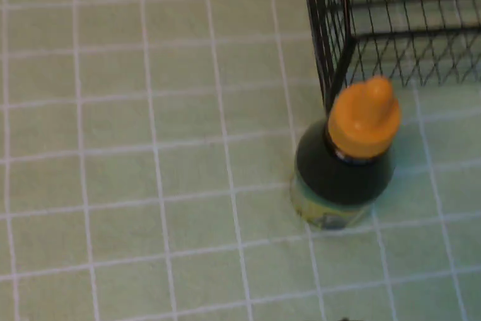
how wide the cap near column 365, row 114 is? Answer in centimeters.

3.3 centimeters

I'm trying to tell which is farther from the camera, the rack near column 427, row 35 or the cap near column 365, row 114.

the rack

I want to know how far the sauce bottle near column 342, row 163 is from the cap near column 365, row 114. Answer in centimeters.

3.9 centimeters

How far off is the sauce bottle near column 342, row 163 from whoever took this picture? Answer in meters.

0.276 meters

